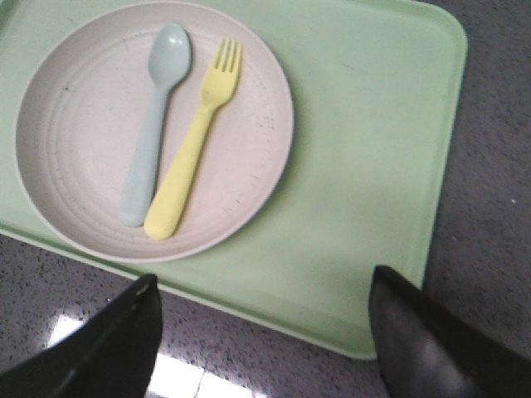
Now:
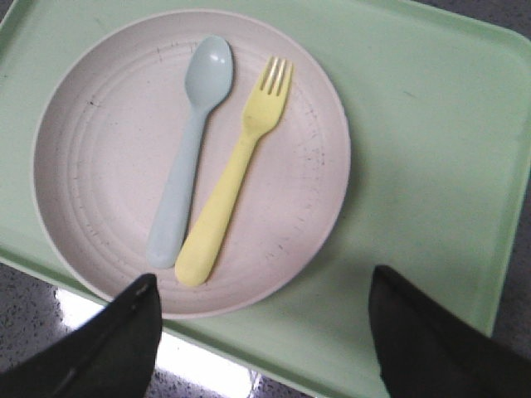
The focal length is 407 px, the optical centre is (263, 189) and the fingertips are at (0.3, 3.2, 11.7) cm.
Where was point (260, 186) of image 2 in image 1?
[218, 151]
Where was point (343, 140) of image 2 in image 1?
[288, 106]
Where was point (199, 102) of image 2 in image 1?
[161, 81]
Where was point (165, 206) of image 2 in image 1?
[134, 172]
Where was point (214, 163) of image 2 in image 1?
[177, 133]
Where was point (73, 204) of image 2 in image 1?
[53, 176]
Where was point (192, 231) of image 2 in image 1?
[158, 193]
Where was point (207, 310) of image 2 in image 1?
[172, 254]
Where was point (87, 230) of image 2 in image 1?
[66, 197]
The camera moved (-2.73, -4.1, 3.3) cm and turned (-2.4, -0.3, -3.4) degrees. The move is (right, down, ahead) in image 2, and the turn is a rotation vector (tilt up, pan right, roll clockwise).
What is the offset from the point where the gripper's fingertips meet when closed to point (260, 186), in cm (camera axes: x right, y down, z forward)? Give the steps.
Match in image 1: (218, 151)
Lens distortion: small
With the camera's turn undone = (218, 151) rotated by (2.4, 0.3, 3.4) degrees = (223, 131)
Parallax in y = 131 - 186 = -55 px
Pixels from centre = 131 - 189 = -58 px
Depth = (focal length * move down - pixels from centre * move ahead) / parallax = (407 * (-4.1) - (-58) * 3.3) / (-55) = (-1668.7 - (-191.4)) / (-55) = -1477.3 / (-55) = 26.9 cm
Right of the camera = (x - centre x) * depth / focal length = (260 - 263) * 26.9 / 407 = -0.2 cm
Down from the camera = (y - centre y) * depth / focal length = (186 - 189) * 26.9 / 407 = -0.2 cm
From the fingertips = (right, down, depth) - fingertips = (-0.2, -0.2, 26.9) - (0.3, 3.2, 11.7) = (-0.5, -3.4, 15.2) cm
Between the fingers? no
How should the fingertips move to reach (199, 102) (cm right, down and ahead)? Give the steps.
Match in image 1: (161, 81)
Lens distortion: small
With the camera's turn undone = (161, 81) rotated by (2.4, 0.3, 3.4) degrees = (169, 57)
Parallax in y = 57 - 102 = -45 px
Pixels from centre = 57 - 189 = -132 px
Depth = (focal length * move down - pixels from centre * move ahead) / parallax = (407 * (-4.1) - (-132) * 3.3) / (-45) = (-1668.7 - (-435.6)) / (-45) = -1233.1 / (-45) = 27.4 cm
Right of the camera = (x - centre x) * depth / focal length = (199 - 263) * 27.4 / 407 = -4.3 cm
Down from the camera = (y - centre y) * depth / focal length = (102 - 189) * 27.4 / 407 = -5.9 cm
From the fingertips = (right, down, depth) - fingertips = (-4.3, -5.9, 27.4) - (0.3, 3.2, 11.7) = (-4.6, -9.1, 15.7) cm
Between the fingers? no
